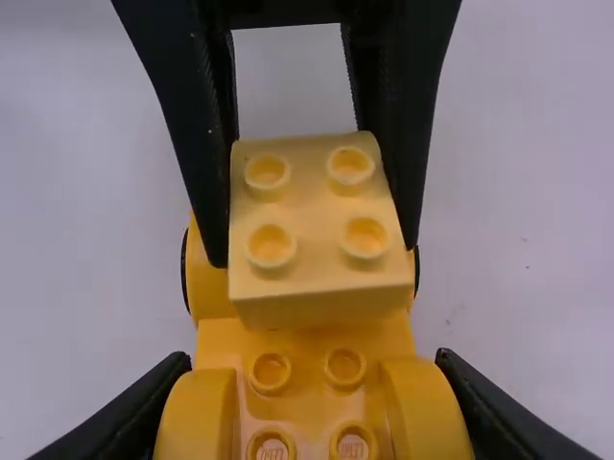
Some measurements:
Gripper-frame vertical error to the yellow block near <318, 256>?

3.9 centimeters up

